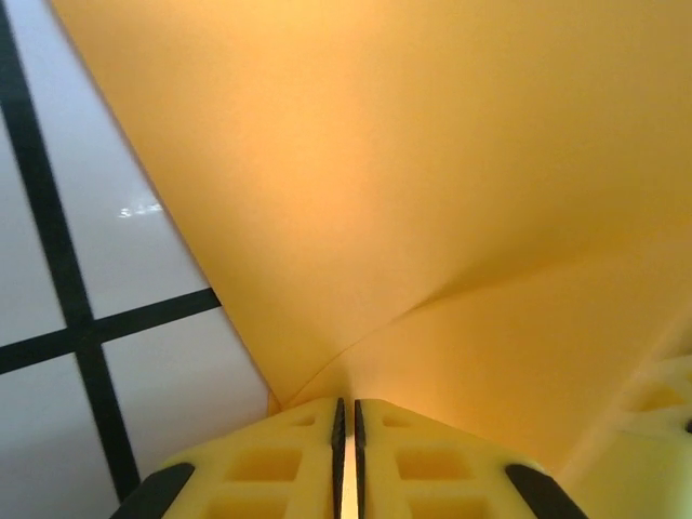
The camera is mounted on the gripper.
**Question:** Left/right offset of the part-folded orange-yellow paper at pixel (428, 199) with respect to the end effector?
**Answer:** 16 mm right

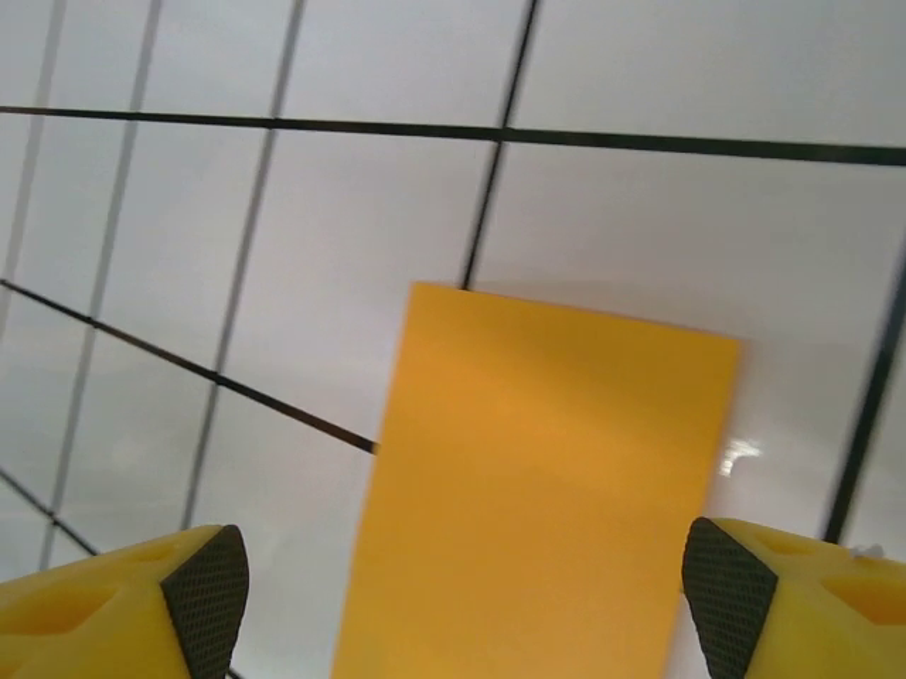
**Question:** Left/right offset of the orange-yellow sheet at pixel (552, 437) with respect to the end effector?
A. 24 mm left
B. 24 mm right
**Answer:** B. 24 mm right

